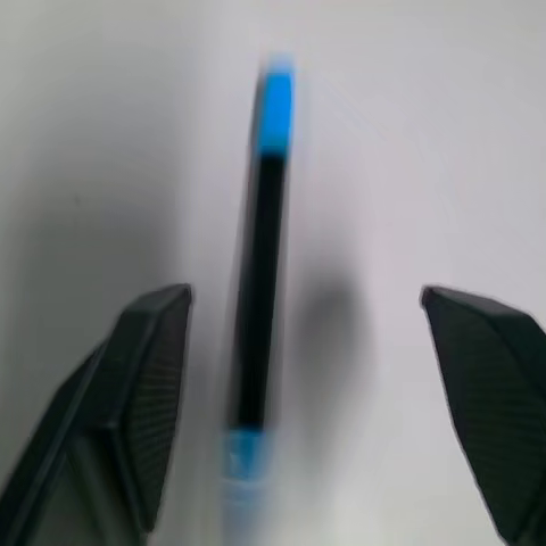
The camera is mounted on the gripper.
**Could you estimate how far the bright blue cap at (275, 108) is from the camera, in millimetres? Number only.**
151

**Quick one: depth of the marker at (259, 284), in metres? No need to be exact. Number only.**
0.13

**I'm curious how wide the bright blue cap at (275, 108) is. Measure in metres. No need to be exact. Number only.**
0.01

